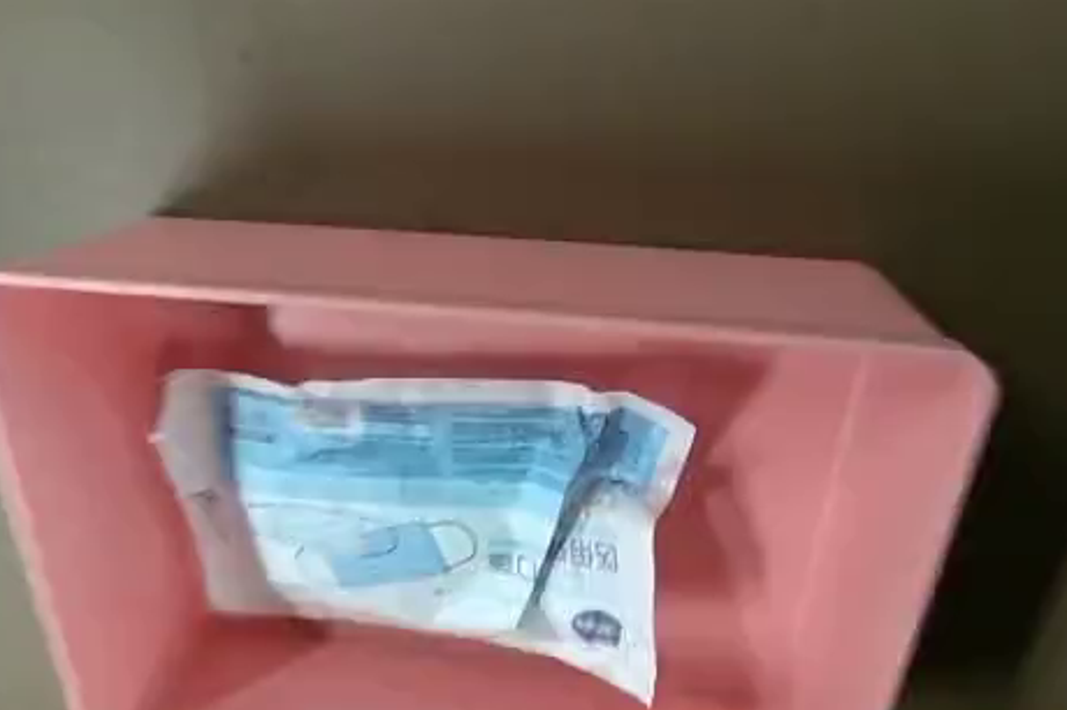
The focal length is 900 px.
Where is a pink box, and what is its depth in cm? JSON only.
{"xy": [840, 418], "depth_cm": 35.5}
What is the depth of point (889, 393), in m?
0.319
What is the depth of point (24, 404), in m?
0.332
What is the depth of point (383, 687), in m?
0.450
